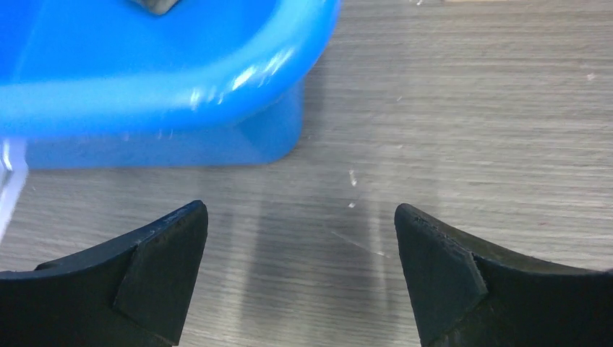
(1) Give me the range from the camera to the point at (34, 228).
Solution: 22.5 cm
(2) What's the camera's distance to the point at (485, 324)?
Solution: 7.6 cm
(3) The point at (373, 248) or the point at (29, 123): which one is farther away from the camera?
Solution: The point at (373, 248)
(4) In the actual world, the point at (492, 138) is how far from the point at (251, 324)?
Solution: 18.7 cm
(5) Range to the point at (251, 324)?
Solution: 18.1 cm
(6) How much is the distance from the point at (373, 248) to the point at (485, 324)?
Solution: 10.9 cm
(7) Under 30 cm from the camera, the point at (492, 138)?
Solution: Yes
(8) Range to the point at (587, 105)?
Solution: 19.3 cm
